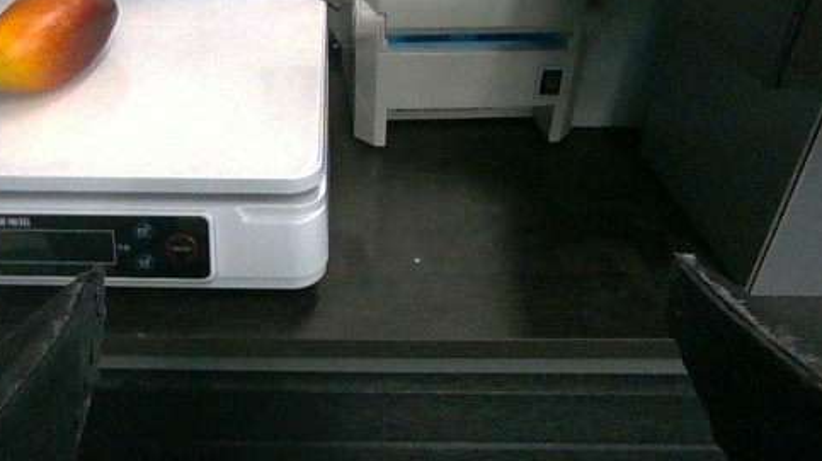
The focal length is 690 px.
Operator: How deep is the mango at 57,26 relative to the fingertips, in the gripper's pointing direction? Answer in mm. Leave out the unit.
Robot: 320
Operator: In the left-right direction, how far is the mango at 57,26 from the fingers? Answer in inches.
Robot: 6.8 to the left
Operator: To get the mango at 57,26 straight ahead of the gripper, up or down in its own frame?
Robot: down
